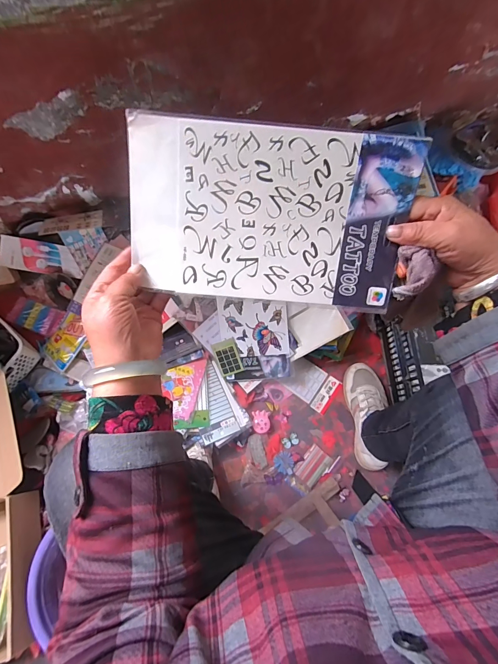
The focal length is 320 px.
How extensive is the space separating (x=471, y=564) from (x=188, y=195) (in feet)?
1.26

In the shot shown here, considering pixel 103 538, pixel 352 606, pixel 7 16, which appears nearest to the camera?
pixel 352 606

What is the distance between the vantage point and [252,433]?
76.4cm

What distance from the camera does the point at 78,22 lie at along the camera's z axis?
1.640 ft

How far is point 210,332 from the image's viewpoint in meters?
0.78

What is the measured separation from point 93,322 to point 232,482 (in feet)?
1.97

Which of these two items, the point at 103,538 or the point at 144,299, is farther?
the point at 144,299

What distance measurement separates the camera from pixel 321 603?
0.22 m

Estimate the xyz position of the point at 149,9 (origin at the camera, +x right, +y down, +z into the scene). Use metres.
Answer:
(-0.160, -0.516, 0.513)

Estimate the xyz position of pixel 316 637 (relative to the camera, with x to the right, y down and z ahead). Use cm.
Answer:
(4.1, 18.4, 19.3)

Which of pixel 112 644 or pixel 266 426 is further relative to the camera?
pixel 266 426

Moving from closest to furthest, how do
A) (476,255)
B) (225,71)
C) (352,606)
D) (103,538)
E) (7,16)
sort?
(352,606) → (103,538) → (476,255) → (7,16) → (225,71)

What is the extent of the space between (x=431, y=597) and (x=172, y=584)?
0.20 metres

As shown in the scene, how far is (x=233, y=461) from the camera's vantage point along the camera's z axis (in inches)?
30.34

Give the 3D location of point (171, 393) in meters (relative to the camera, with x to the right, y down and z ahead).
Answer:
(-0.176, 0.139, 0.730)

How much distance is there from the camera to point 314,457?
0.77m

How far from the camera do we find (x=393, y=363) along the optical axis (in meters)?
0.80

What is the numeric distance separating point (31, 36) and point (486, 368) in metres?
0.77

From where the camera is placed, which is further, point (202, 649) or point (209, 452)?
point (209, 452)

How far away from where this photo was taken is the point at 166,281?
1.108 ft

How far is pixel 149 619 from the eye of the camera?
23.0 cm

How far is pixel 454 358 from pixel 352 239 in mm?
168

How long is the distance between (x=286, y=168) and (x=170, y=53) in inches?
18.85
